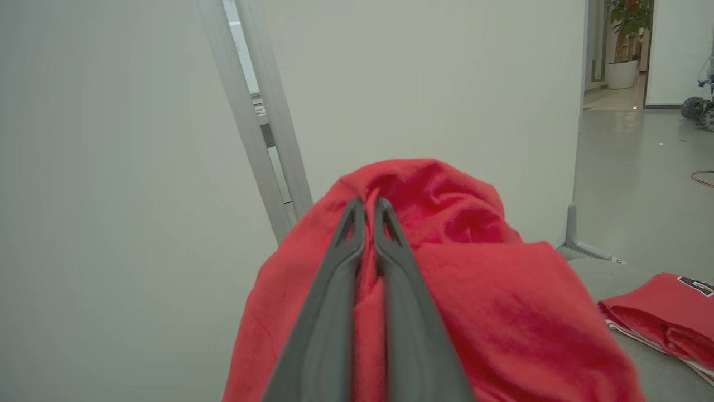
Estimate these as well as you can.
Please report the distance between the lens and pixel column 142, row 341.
42.0 centimeters
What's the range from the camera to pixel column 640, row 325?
39.0 centimeters
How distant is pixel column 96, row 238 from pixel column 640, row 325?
81.1 centimeters
